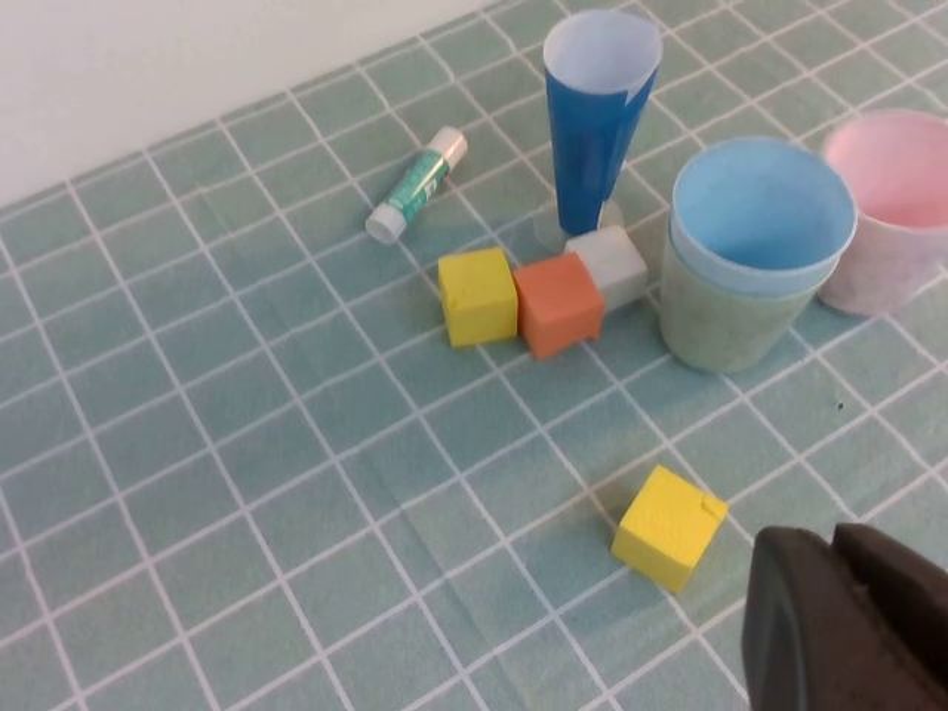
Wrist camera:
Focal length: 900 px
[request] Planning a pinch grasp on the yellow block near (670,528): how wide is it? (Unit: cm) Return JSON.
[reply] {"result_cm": 3.5}
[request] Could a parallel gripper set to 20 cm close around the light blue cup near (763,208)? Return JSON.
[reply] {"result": true}
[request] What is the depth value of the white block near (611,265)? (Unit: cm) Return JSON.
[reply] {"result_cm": 46.3}
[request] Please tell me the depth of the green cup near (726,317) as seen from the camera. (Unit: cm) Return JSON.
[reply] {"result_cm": 40.6}
